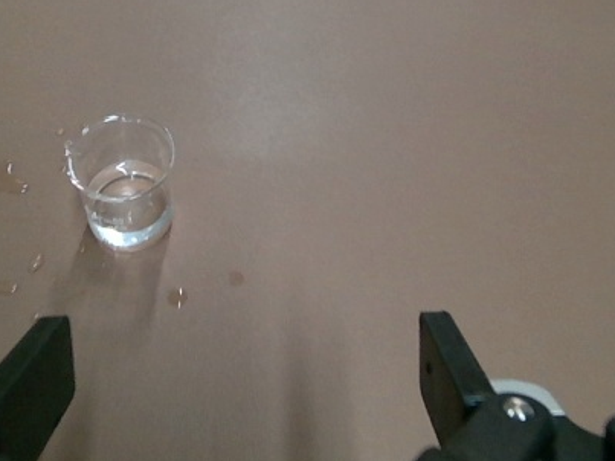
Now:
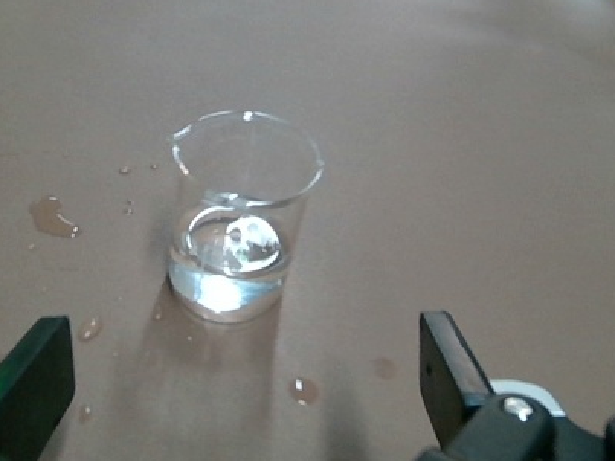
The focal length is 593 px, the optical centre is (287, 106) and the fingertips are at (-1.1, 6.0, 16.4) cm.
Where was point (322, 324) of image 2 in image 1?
[198, 248]
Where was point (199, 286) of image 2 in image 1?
[106, 232]
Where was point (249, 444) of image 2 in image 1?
[137, 338]
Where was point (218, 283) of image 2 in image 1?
[115, 235]
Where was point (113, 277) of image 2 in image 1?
[52, 222]
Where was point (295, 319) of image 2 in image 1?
[179, 245]
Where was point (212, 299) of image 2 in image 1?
[116, 240]
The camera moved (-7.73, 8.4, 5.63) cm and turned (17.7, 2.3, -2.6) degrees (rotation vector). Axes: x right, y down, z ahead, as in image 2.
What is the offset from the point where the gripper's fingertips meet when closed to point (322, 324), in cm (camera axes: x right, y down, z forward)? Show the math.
Match in image 1: (198, 248)
Lens distortion: small
With the camera's turn undone = (198, 248) rotated by (-17.7, -2.3, 2.6) degrees = (148, 461)
Parallax in x = 148 − 322 = -174 px
Pixels from centre = 148 − 287 = -139 px
Depth = (focal length × move right − pixels from centre × move ahead) / parallax = (593 × (-7.73) − (-139) × 5.63) / (-174) = (-4583.89 − (-782.57)) / (-174) = -3801.32 / (-174) = 21.8 cm
Right of the camera = (x − centre x) × depth / focal length = (322 − 287) × 21.8 / 593 = 1.3 cm
Down from the camera = (y − centre y) × depth / focal length = (324 − 106) × 21.8 / 593 = 8.0 cm
From the fingertips = (right, down, depth) − fingertips = (1.3, 8.0, 21.8) − (-1.1, 6.0, 16.4) = (2.4, 2.0, 5.4) cm
Between the fingers? no
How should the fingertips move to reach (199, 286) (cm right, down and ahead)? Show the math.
Match in image 1: (106, 232)
Lens distortion: small
With the camera's turn undone = (106, 232) rotated by (-17.7, -2.3, 2.6) degrees = (44, 437)
Parallax in x = 44 − 199 = -155 px
Pixels from centre = 44 − 287 = -243 px
Depth = (focal length × move right − pixels from centre × move ahead) / parallax = (593 × (-7.73) − (-243) × 5.63) / (-155) = (-4583.89 − (-1368.09)) / (-155) = -3215.8 / (-155) = 20.7 cm
Right of the camera = (x − centre x) × depth / focal length = (199 − 287) × 20.7 / 593 = -3.1 cm
Down from the camera = (y − centre y) × depth / focal length = (286 − 106) × 20.7 / 593 = 6.3 cm
From the fingertips = (right, down, depth) − fingertips = (-3.1, 6.3, 20.7) − (-1.1, 6.0, 16.4) = (-2.0, 0.3, 4.3) cm
Between the fingers? no
